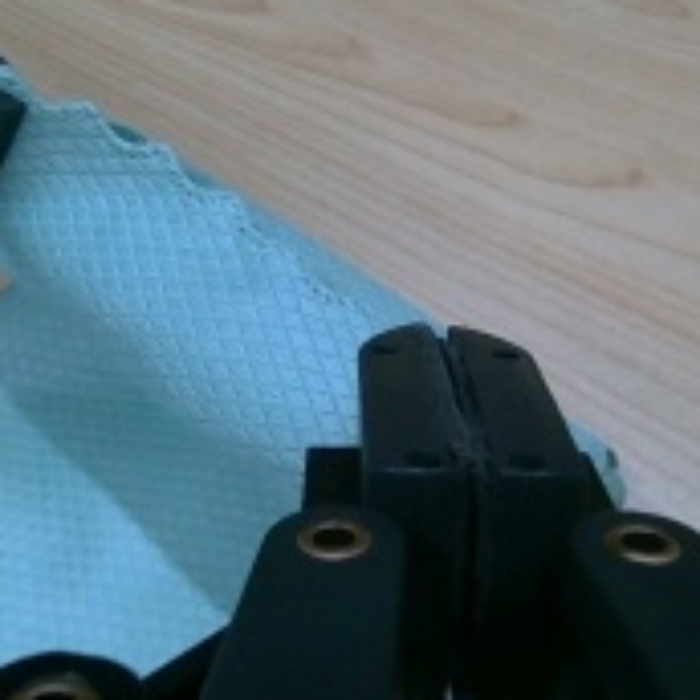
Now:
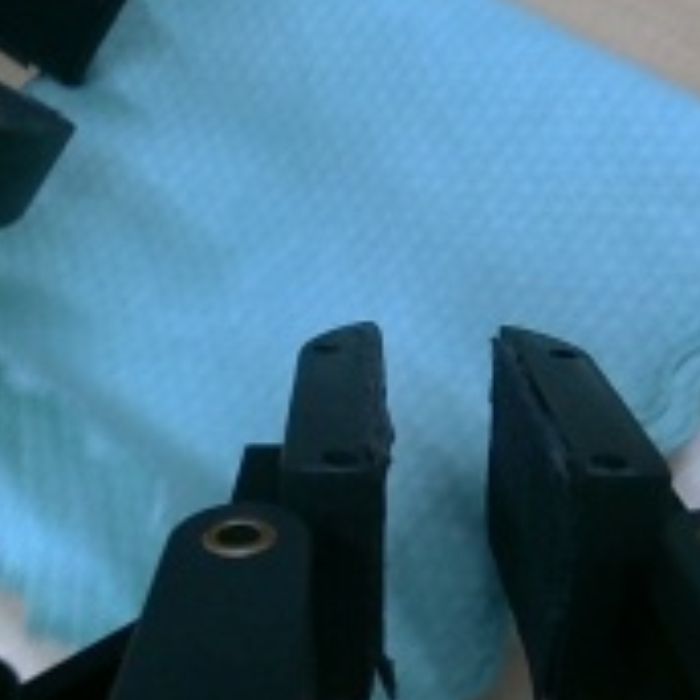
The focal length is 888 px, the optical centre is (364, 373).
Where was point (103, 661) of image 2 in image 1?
on the gripper
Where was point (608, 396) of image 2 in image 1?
on the gripper
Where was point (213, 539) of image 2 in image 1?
on the gripper
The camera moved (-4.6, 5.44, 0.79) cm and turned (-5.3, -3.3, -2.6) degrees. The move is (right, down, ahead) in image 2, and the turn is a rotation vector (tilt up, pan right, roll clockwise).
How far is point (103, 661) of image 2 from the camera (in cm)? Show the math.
Match in image 1: it moves with the camera, so can't triangulate
Depth by eye: about 6.5 cm
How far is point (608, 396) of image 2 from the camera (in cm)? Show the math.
Match in image 1: it moves with the camera, so can't triangulate
Depth by eye: about 8.3 cm
